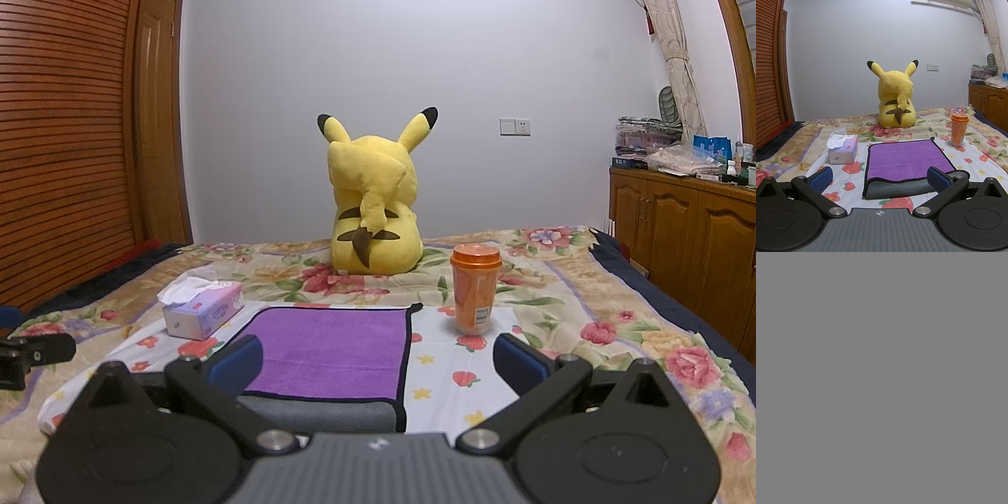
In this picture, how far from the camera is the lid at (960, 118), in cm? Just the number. 55.0
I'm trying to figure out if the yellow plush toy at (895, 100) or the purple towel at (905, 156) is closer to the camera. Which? purple towel
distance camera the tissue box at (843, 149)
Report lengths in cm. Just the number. 50.4
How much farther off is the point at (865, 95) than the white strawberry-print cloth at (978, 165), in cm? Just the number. 142.3
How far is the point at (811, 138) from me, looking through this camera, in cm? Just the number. 76.3
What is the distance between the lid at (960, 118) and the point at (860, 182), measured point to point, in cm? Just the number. 46.1
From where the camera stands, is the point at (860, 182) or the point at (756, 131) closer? point at (860, 182)
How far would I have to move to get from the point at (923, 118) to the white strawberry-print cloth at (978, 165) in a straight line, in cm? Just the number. 66.2
